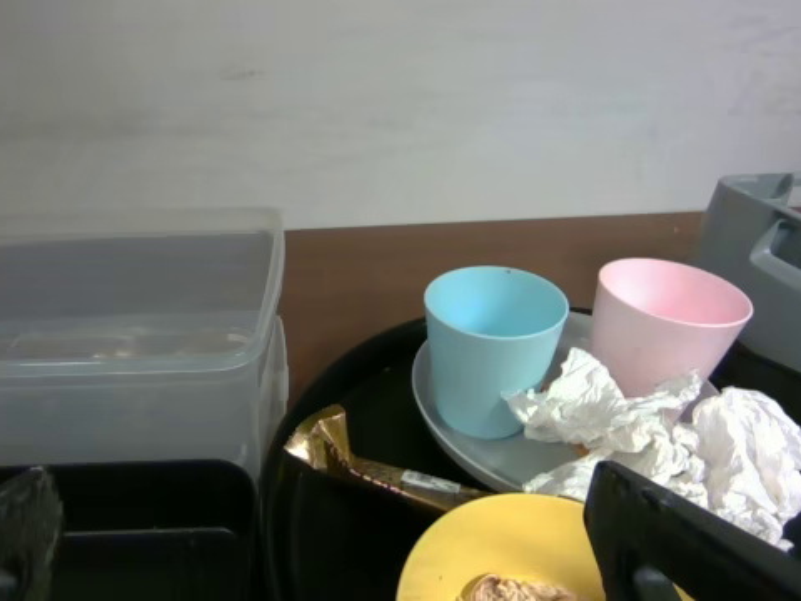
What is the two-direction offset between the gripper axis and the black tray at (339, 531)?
right: 0.6 cm and down: 15.9 cm
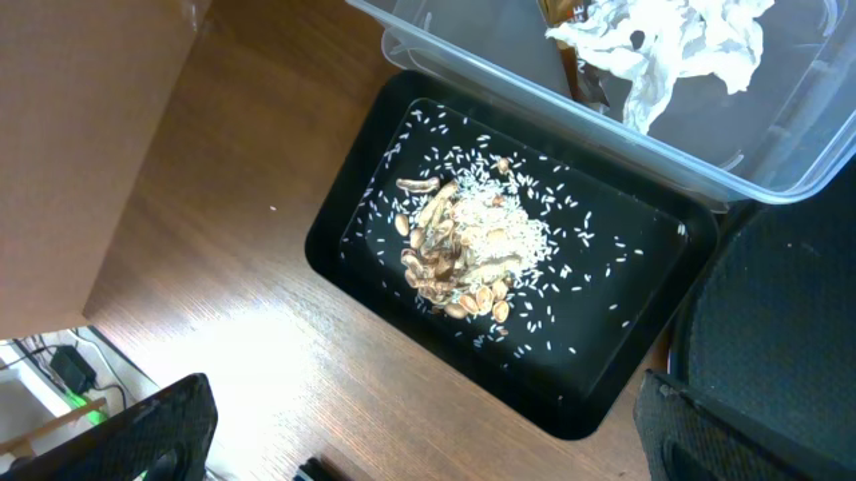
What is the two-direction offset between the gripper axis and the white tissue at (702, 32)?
right: 17.8 cm and up: 7.2 cm
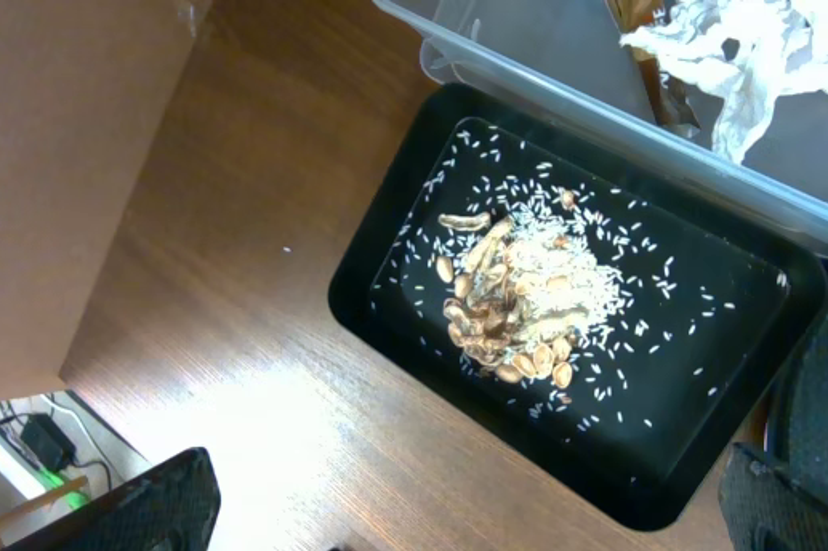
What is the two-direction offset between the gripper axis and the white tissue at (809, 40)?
right: 18.1 cm and up: 7.1 cm
